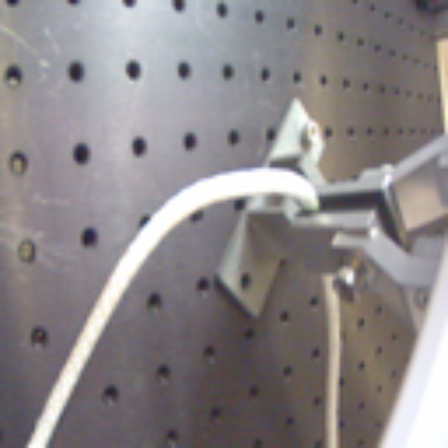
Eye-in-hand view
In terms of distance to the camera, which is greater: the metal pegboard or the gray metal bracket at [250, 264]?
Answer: the gray metal bracket
